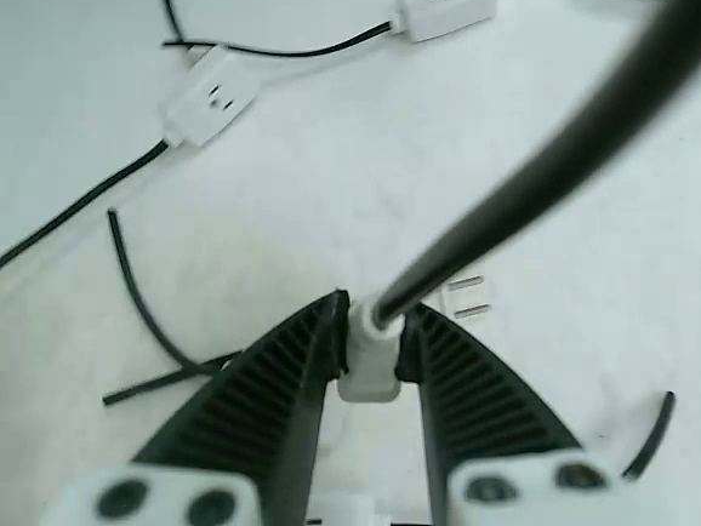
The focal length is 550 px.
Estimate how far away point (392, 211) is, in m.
0.26
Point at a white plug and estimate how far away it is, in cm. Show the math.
Location: (368, 371)
Opposite edges: (346, 351), (400, 354)
Apparent span = √((400 − 346)² + (354 − 351)²) = 54 px
Actual span ≈ 1.3 cm
Distance = focal length × actual span / apparent span = 550 × 1.3 / 54 = 13.2 cm
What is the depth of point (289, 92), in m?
0.30
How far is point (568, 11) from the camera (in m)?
0.27
